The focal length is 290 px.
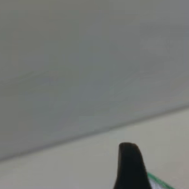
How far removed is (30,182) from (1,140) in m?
0.138

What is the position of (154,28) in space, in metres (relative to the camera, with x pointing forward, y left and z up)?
(0.690, -0.139, 0.154)

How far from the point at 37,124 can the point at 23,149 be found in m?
0.103

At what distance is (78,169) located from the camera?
0.791 metres

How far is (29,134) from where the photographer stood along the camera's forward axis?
0.806m

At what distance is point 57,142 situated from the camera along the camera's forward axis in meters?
0.845

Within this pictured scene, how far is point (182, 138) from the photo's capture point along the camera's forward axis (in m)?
0.868

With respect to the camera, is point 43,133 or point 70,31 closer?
point 70,31

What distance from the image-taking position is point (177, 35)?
733 millimetres

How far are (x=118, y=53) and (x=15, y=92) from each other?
0.262 meters

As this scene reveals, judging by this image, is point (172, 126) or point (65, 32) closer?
point (65, 32)

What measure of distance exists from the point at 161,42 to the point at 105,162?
356 mm

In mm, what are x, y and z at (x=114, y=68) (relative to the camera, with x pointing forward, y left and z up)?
(736, -50, 66)

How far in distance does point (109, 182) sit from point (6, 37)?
0.456 m

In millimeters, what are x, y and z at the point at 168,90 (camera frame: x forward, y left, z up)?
(889, -224, 11)

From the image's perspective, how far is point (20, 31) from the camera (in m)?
0.568

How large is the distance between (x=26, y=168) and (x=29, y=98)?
20.7cm

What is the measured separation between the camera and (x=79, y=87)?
2.432 ft

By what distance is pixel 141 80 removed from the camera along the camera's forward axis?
808mm

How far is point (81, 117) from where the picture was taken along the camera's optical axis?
0.833m

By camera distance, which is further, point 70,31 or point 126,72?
point 126,72
